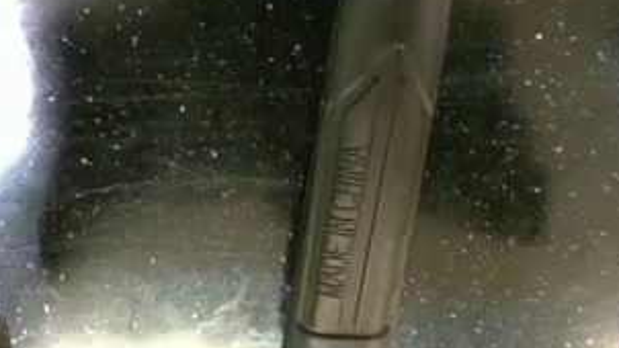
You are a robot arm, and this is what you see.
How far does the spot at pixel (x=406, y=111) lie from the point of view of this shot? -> 9.6 cm
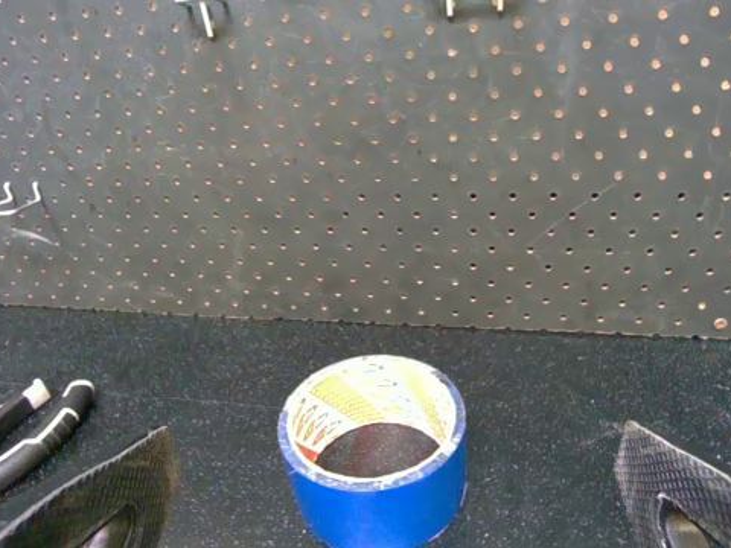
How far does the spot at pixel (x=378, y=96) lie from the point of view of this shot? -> 31.8 cm
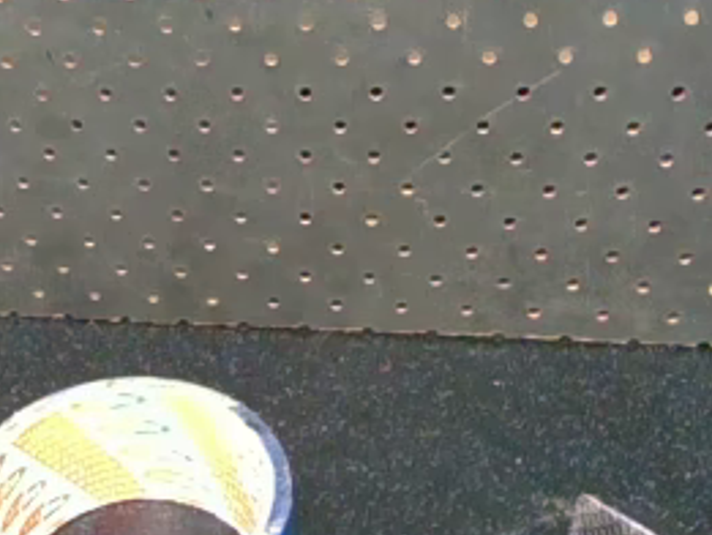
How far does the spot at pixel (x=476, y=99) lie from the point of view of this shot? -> 33.5 cm
